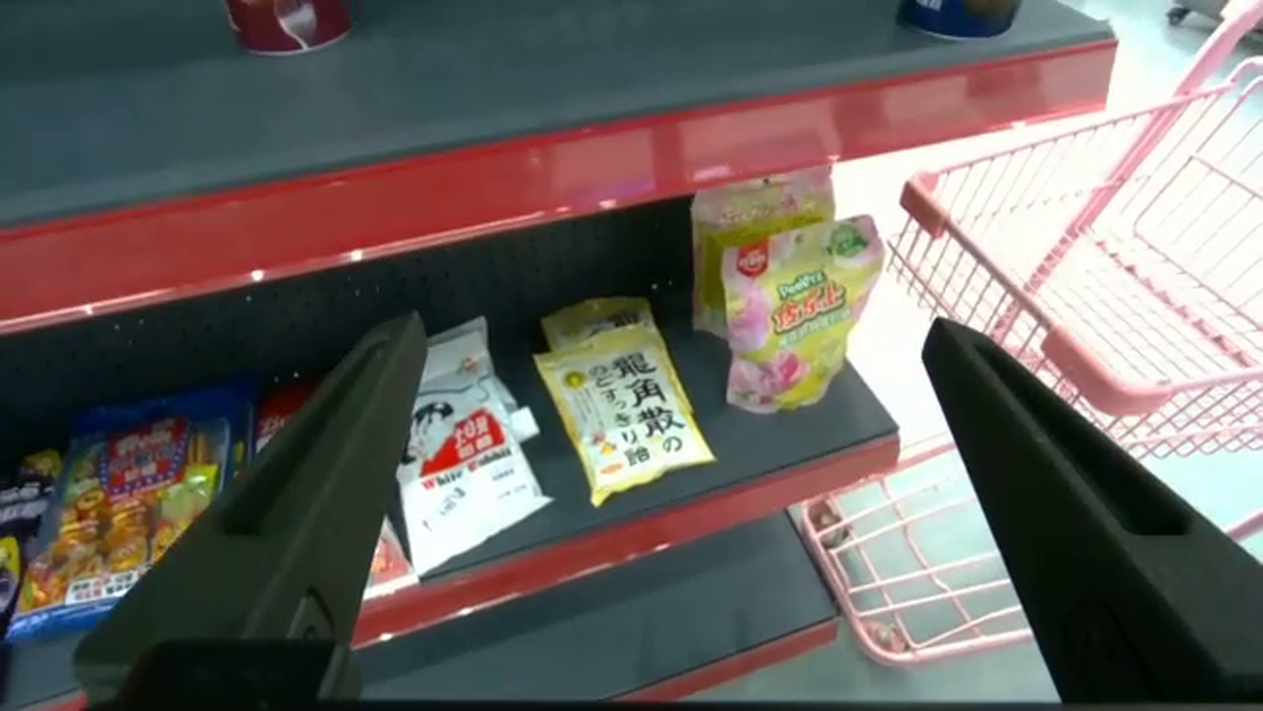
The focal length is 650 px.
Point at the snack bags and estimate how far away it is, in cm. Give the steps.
Position in the image: (626, 405)
Edges: (568, 431), (679, 385)
Size in pixels = √((679 − 568)² + (431 − 385)²) = 120 px
Physical size ≈ 12.8 cm
Depth = focal length × physical size ÷ size in pixels = 650 × 12.8 ÷ 120 = 69.3 cm
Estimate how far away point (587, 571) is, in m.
0.634
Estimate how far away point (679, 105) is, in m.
0.316
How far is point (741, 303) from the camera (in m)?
0.609
